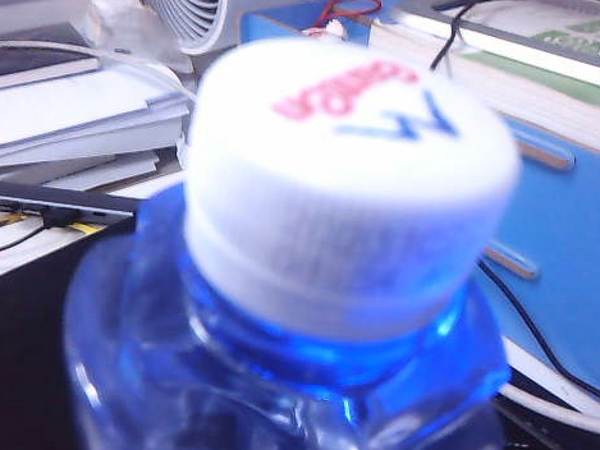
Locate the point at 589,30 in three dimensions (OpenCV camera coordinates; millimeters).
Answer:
(173, -117, 351)

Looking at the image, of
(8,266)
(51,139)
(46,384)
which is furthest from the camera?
(51,139)

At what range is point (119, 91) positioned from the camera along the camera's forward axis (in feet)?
1.735

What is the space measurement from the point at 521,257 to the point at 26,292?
25.2cm

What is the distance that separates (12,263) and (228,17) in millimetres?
274

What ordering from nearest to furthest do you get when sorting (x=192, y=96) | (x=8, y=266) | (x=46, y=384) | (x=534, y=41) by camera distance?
1. (x=46, y=384)
2. (x=534, y=41)
3. (x=8, y=266)
4. (x=192, y=96)

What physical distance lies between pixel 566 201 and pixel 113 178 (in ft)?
1.193

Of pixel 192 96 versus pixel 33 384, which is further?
pixel 192 96

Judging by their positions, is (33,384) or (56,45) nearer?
(33,384)

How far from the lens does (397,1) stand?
0.462 meters

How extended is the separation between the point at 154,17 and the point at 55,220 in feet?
0.869

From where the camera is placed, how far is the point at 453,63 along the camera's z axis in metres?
0.307

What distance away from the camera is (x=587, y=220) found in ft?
0.831

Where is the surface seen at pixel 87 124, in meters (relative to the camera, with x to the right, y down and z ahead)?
(-0.177, -0.084, 0.487)

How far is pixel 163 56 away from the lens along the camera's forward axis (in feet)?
1.880

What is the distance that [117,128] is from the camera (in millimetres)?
507

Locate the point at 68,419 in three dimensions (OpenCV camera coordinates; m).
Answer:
(-0.095, 0.080, 0.239)

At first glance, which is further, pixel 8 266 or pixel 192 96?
pixel 192 96

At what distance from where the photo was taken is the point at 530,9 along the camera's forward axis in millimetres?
386

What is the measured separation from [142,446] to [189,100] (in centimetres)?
45.7

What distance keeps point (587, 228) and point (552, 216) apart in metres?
0.017

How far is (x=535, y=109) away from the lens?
0.275 m

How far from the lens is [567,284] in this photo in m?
0.270
